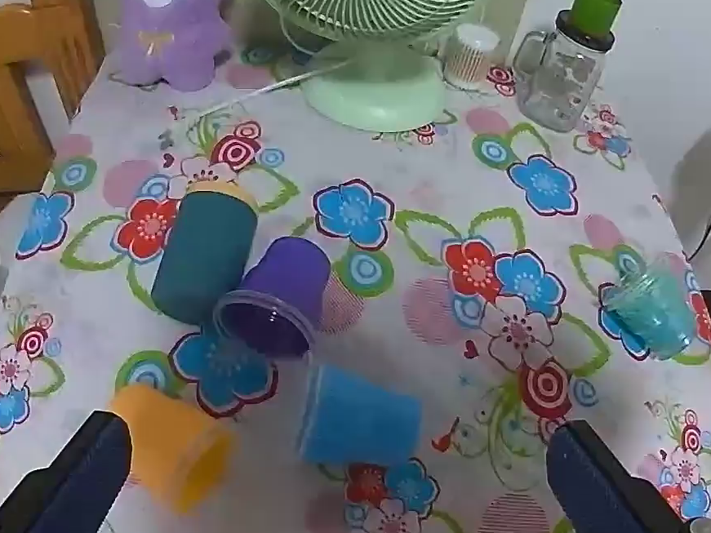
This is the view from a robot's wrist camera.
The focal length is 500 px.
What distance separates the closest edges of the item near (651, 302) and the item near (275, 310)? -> 263 mm.
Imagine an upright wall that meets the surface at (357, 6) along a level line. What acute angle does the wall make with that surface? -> 15 deg.
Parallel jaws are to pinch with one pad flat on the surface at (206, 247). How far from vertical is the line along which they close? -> 8 deg.
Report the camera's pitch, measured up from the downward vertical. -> 34 deg.
